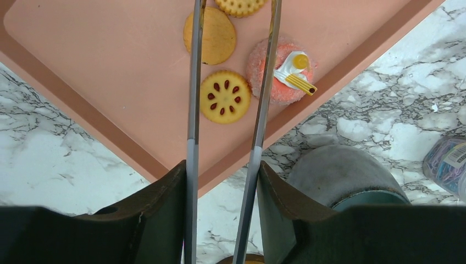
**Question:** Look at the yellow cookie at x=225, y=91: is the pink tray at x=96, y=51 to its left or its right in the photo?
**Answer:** Left.

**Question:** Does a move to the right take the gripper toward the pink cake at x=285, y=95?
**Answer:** Yes.

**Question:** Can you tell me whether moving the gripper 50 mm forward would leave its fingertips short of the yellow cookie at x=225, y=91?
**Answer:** Yes.

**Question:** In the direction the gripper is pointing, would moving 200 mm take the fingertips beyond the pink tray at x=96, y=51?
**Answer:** Yes.

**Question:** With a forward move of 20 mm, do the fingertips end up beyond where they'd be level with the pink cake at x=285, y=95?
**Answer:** No.

